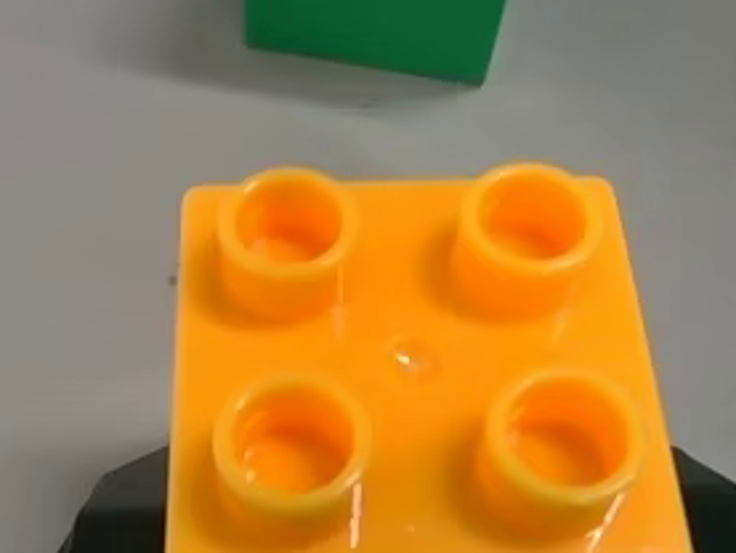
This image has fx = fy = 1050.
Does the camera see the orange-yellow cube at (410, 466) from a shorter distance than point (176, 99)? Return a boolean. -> true
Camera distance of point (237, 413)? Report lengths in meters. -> About 0.067 meters from the camera.
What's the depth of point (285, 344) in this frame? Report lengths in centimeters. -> The camera is 7.6 centimeters from point (285, 344).
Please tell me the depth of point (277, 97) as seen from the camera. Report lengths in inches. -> Close to 5.6 inches.
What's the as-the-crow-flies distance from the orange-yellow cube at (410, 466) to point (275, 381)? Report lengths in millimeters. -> I get 11 millimeters.
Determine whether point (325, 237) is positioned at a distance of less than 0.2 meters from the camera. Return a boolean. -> true
